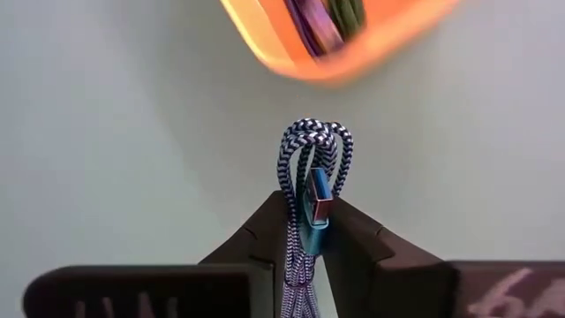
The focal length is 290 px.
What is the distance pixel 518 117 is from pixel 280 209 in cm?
17.6

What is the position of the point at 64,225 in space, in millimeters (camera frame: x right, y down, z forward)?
(-196, 61, 259)

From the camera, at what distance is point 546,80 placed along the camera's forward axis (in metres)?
0.17

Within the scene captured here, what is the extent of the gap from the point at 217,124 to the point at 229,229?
0.268 ft

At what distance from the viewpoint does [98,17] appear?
25.2cm

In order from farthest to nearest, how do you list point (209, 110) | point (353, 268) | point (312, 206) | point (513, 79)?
point (209, 110)
point (513, 79)
point (312, 206)
point (353, 268)

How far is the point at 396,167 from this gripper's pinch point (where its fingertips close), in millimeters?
108

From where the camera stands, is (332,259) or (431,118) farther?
(431,118)

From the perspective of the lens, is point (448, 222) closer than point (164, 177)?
Yes

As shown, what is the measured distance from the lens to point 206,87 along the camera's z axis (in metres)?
0.23

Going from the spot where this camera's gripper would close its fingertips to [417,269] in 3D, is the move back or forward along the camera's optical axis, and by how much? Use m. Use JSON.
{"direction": "back", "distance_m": 0.067}

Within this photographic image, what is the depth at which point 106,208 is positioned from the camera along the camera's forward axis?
0.813 ft

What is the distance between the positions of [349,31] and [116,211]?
234 mm

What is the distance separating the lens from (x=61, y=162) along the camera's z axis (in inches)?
10.24

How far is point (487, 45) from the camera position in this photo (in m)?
0.18

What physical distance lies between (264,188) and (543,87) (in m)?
0.19

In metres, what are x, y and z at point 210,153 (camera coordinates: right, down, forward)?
(-0.055, -0.004, 0.225)

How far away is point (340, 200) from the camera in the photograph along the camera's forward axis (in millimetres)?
92

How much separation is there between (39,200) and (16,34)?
160mm

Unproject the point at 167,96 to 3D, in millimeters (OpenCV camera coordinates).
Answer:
(-93, -51, 234)

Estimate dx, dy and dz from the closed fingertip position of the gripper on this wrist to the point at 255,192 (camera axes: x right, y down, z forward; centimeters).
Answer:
(-2.9, 0.6, 10.6)

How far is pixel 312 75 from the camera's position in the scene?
136mm

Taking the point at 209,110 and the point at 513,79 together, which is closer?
the point at 513,79

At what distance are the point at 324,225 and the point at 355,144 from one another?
0.397 feet

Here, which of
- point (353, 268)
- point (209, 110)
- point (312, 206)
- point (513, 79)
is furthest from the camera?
point (209, 110)

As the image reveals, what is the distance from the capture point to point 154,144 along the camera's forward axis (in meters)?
0.24

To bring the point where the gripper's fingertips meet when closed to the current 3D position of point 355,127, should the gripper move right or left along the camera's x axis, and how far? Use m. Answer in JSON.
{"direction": "right", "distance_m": 0.041}
